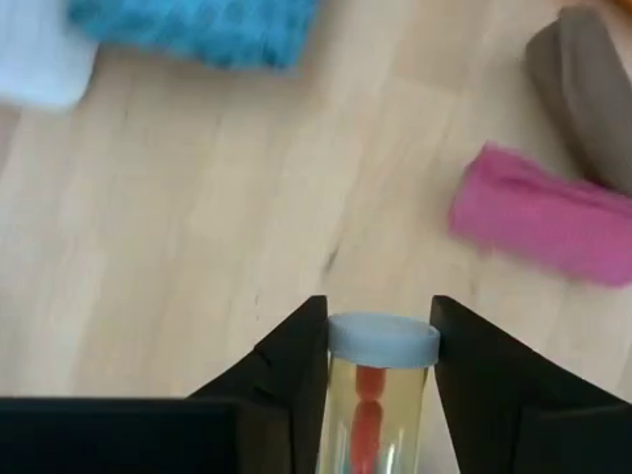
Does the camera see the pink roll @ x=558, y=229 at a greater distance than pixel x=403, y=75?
no
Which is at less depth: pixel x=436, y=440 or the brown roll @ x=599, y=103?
the brown roll @ x=599, y=103
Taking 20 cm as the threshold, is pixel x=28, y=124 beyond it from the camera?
yes
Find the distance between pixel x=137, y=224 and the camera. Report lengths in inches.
11.5 in
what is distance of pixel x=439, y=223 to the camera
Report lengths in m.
0.276 m
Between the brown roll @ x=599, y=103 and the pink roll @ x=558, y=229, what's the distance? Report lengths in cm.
7.6 cm
